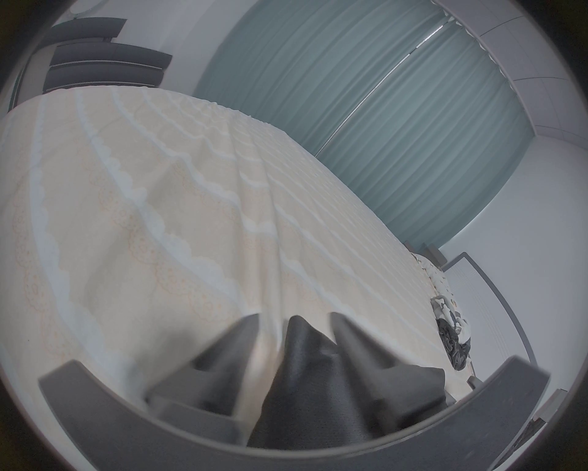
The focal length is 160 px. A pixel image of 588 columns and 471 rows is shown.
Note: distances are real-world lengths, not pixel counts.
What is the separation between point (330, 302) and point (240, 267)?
0.106 meters

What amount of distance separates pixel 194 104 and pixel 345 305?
557 mm

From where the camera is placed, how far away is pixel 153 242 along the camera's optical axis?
80 millimetres

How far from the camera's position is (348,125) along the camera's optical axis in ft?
3.844

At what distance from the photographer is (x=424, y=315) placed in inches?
14.88

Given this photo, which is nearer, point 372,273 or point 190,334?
point 190,334

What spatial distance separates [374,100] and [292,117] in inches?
29.57

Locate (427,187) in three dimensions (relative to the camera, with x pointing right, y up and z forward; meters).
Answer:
(1.292, 0.462, 1.212)

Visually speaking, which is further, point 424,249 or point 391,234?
point 424,249

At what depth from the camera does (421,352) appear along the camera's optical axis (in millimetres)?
223

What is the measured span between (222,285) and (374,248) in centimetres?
44.9

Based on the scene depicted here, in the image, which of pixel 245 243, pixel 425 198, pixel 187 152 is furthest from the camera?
pixel 425 198

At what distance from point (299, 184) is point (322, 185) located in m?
0.198

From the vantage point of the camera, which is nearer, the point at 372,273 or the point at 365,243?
the point at 372,273

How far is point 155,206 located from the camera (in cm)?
9.5

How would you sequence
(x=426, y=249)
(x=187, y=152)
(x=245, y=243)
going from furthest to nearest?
(x=426, y=249) > (x=187, y=152) > (x=245, y=243)

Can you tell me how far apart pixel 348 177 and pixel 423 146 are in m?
0.778

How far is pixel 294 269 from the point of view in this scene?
0.519ft

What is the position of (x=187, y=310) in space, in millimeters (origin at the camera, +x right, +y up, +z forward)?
(-58, -42, 73)

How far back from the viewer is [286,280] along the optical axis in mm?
141

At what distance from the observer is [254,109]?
1272 millimetres

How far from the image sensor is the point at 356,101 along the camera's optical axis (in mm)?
1049

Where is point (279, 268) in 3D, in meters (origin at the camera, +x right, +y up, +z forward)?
(-0.013, -0.030, 0.143)
